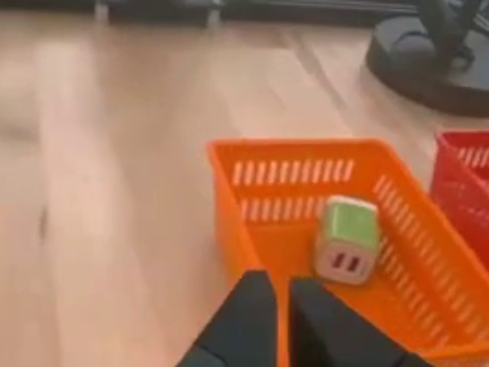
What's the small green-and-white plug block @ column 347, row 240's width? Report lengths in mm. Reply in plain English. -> The small green-and-white plug block @ column 347, row 240 measures 35mm across.
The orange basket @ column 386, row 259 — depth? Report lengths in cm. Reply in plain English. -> The depth of the orange basket @ column 386, row 259 is 35cm.
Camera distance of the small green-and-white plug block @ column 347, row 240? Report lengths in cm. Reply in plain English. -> In this image, the depth of the small green-and-white plug block @ column 347, row 240 is roughly 32cm.
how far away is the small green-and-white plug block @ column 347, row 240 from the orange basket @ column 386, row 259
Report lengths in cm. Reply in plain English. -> A straight line from the orange basket @ column 386, row 259 to the small green-and-white plug block @ column 347, row 240 would be 4cm long.
